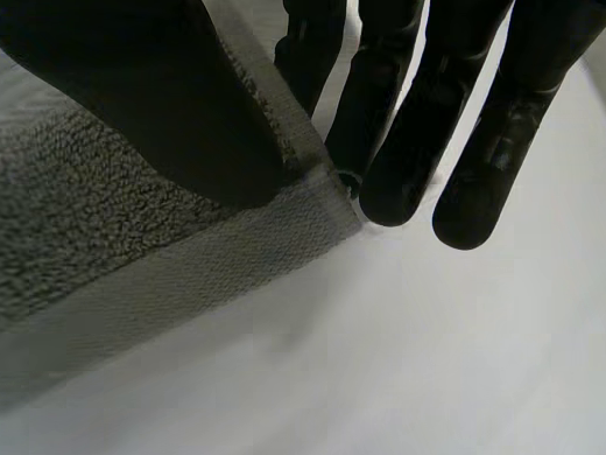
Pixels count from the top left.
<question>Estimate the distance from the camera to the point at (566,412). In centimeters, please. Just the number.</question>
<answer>33.2</answer>
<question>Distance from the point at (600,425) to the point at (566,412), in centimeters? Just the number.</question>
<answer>5.0</answer>
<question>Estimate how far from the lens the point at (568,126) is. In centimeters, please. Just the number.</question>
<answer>49.7</answer>
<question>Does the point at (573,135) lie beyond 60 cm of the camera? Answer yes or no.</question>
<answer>No.</answer>
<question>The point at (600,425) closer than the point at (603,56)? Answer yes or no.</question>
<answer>Yes.</answer>
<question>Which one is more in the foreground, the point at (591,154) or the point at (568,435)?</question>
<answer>point at (568,435)</answer>
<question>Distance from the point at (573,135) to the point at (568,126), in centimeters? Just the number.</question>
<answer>1.2</answer>
